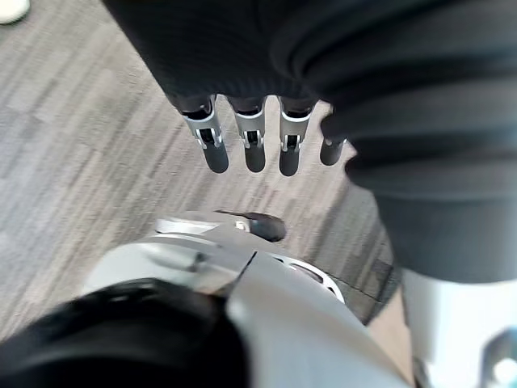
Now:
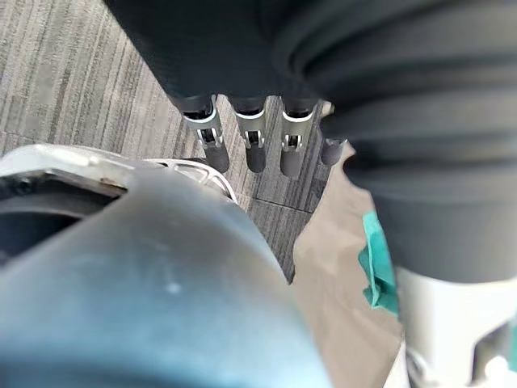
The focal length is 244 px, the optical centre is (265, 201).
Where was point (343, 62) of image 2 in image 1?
on the gripper
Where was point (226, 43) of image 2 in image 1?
on the gripper
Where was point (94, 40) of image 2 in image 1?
hidden
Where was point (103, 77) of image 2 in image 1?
hidden
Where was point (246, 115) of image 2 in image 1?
on the gripper
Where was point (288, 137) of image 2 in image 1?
on the gripper
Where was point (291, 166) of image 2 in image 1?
on the gripper
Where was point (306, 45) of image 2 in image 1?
on the gripper
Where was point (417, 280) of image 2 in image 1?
on the gripper
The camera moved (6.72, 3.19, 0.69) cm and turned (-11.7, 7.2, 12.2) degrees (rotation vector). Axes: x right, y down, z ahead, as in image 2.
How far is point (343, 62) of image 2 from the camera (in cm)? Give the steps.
In image 1: it moves with the camera, so can't triangulate
Depth ≈ 4.8 cm
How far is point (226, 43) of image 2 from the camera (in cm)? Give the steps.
In image 1: it moves with the camera, so can't triangulate
Depth ≈ 6.3 cm
